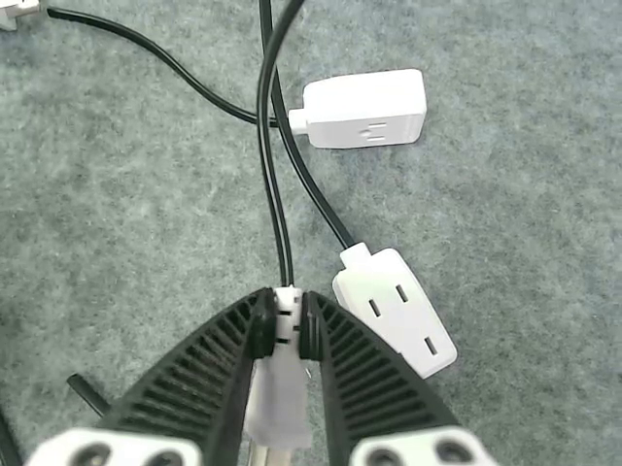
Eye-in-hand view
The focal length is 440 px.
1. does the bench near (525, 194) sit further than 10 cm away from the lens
yes
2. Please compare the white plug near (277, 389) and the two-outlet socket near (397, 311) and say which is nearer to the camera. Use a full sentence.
Between the white plug near (277, 389) and the two-outlet socket near (397, 311), the one more in the foreground is the white plug.
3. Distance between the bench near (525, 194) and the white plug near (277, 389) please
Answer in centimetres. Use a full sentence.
distance from the bench near (525, 194) to the white plug near (277, 389) is roughly 14.7 cm
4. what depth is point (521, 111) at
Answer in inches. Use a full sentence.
The z-distance from the camera to point (521, 111) is 8.5 in.
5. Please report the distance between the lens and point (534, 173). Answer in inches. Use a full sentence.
The camera is separated from point (534, 173) by 8.1 in.
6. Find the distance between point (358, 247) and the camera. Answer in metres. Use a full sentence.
In camera coordinates, point (358, 247) has a depth of 0.179 m.
